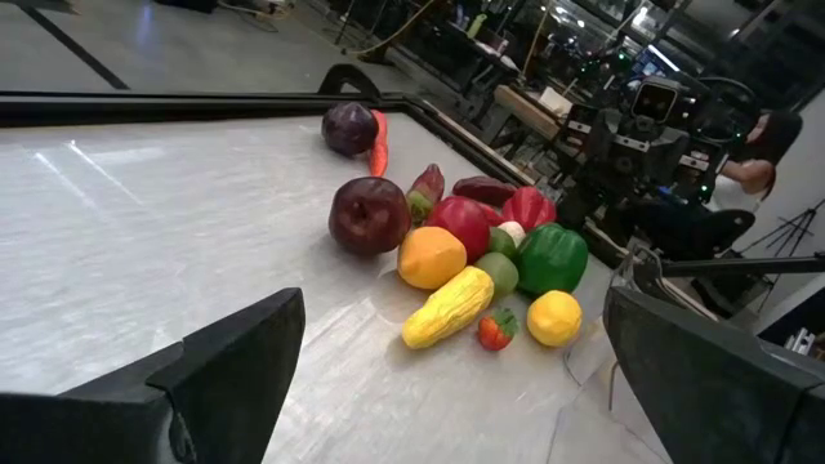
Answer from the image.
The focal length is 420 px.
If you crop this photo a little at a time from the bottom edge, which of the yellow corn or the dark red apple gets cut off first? the yellow corn
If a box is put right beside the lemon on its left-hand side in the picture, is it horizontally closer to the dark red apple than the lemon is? yes
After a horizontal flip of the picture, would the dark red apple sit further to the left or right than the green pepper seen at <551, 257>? right
